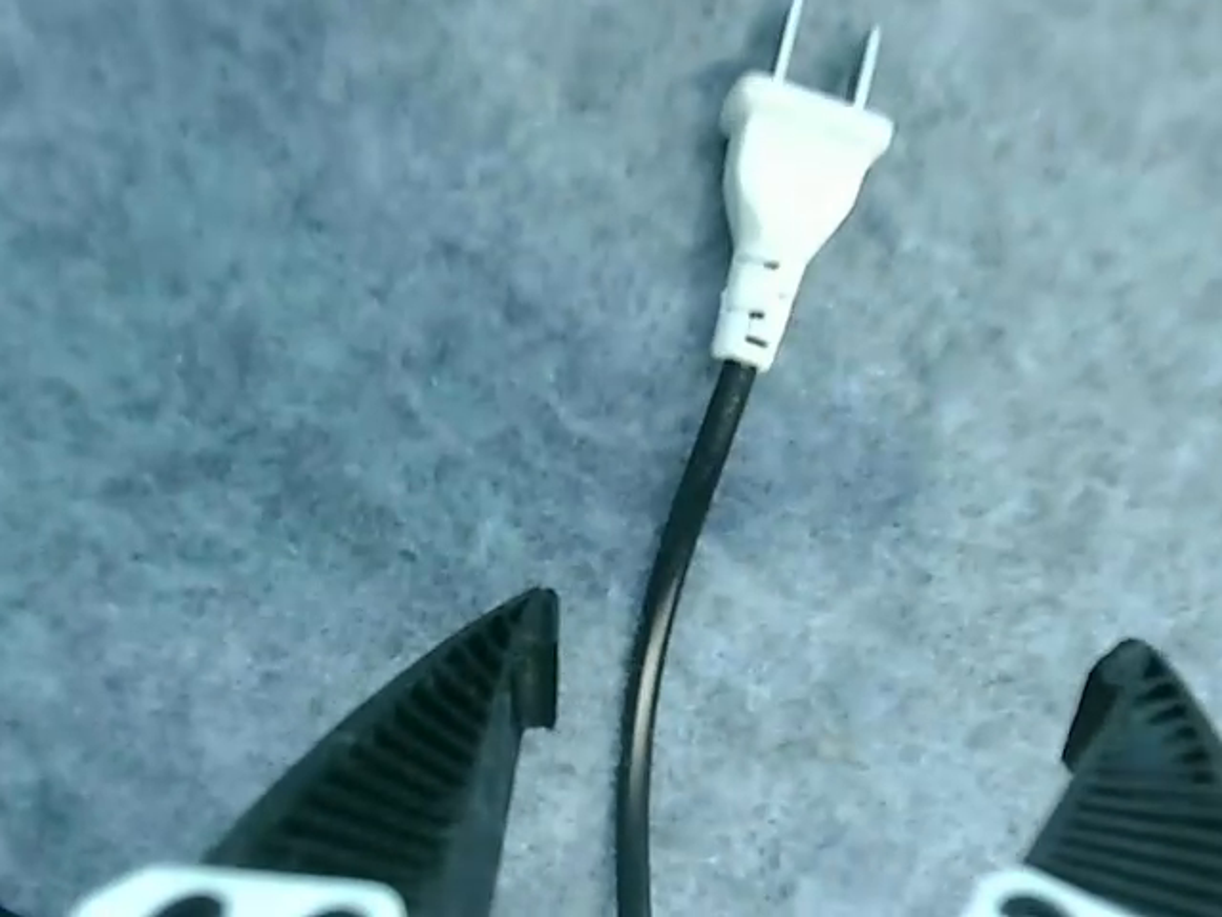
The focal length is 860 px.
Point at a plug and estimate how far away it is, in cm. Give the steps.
Pixel: (804, 151)
Opposite edges: (728, 156), (844, 218)
Size in the image = √((844 − 728)² + (218 − 156)²) = 132 px
Real size ≈ 1.9 cm
Distance = focal length × real size / size in the image = 860 × 1.9 / 132 = 12.4 cm
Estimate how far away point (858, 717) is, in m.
0.138
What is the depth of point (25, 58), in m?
0.116
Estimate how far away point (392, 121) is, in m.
0.124
